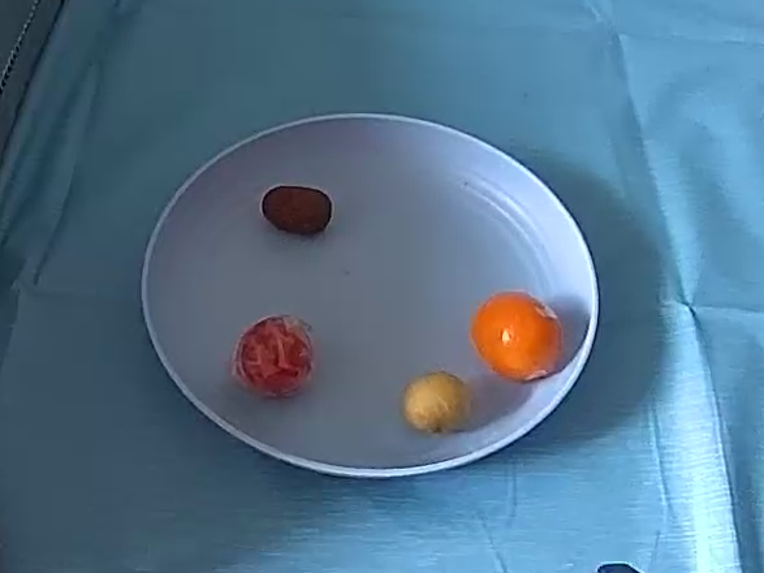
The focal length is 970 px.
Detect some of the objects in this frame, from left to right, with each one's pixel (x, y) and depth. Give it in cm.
- red round fruit: [273, 356], 39.3 cm
- white round plate: [431, 220], 45.8 cm
- yellow round fruit: [440, 401], 38.5 cm
- orange round fruit: [514, 334], 39.2 cm

